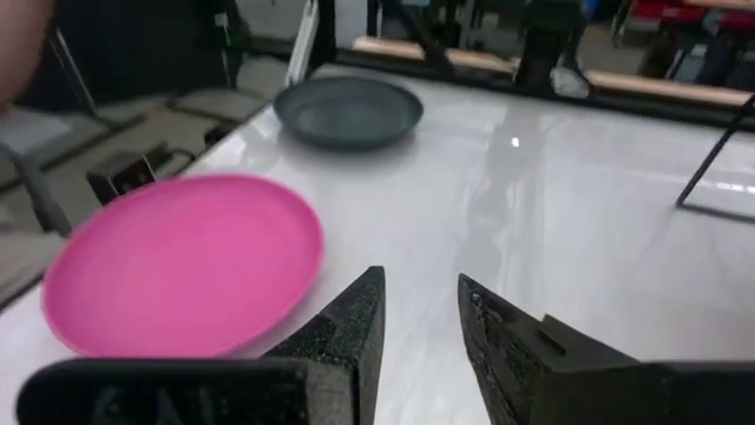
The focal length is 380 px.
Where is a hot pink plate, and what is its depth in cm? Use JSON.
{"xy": [184, 270], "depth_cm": 30.3}
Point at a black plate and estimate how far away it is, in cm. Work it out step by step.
Location: (345, 112)
Endpoints: (276, 113), (421, 113)
Span in the image = 421 − 276 = 145 px
Actual span ≈ 18.6 cm
Depth = focal length × actual span ÷ span in the image = 380 × 18.6 ÷ 145 = 48.7 cm
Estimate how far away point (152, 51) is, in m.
2.216
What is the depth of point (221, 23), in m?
0.698
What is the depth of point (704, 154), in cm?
49.0
